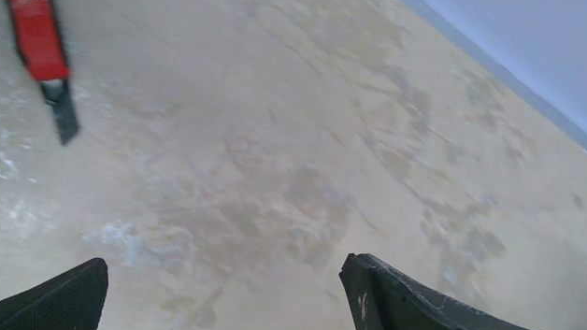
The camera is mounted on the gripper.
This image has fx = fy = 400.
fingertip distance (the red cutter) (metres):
0.24
